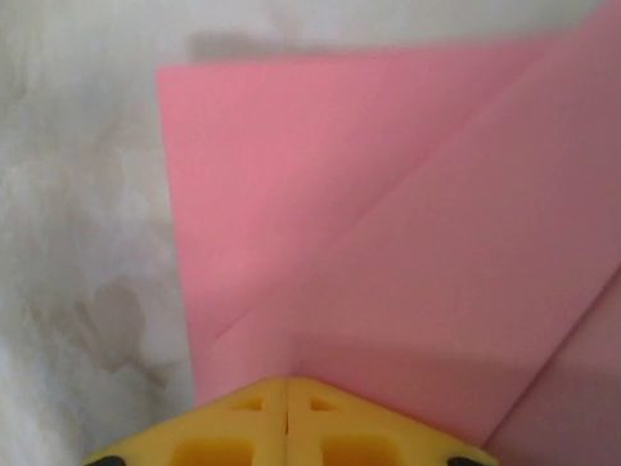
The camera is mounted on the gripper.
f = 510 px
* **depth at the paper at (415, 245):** 74 mm.
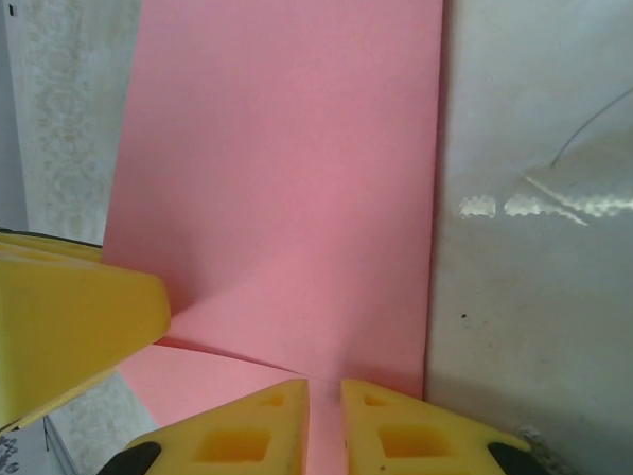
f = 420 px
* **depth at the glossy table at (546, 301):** 64 mm.
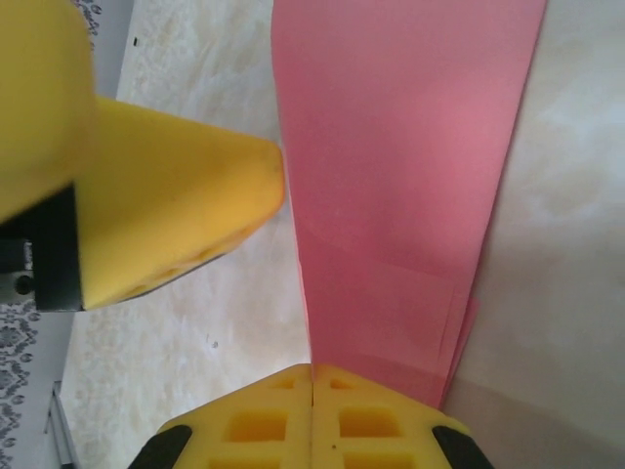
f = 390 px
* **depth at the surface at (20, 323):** 529 mm.
